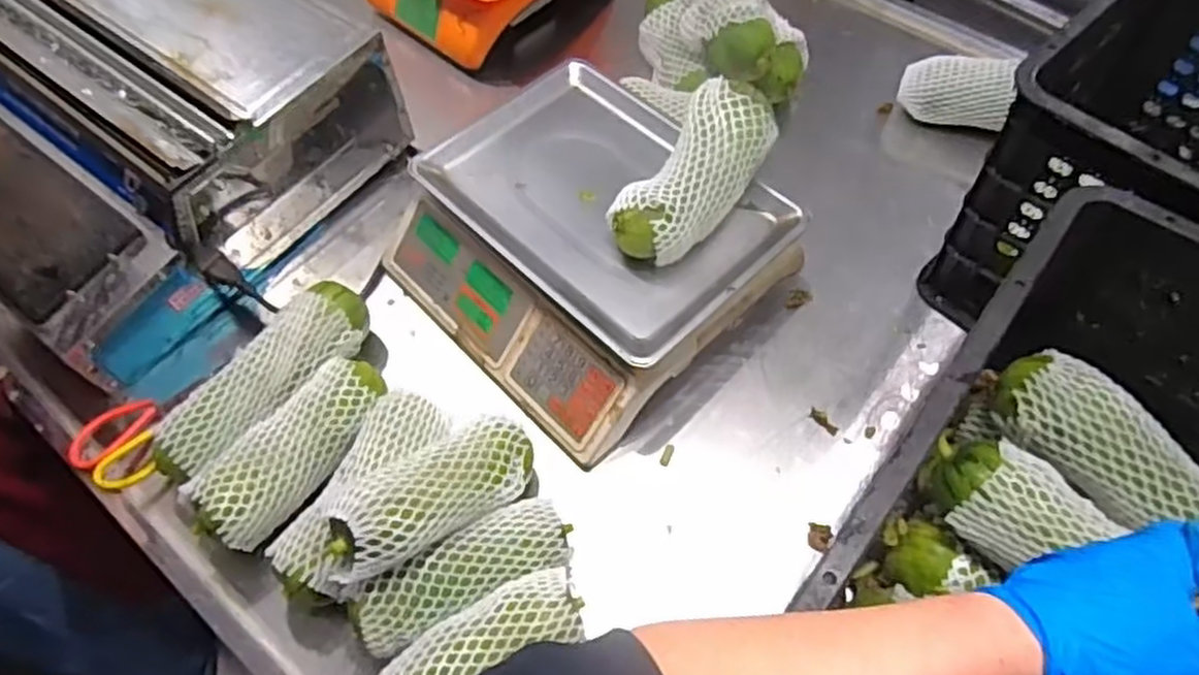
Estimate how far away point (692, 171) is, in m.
0.703
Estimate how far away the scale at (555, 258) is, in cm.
80.3
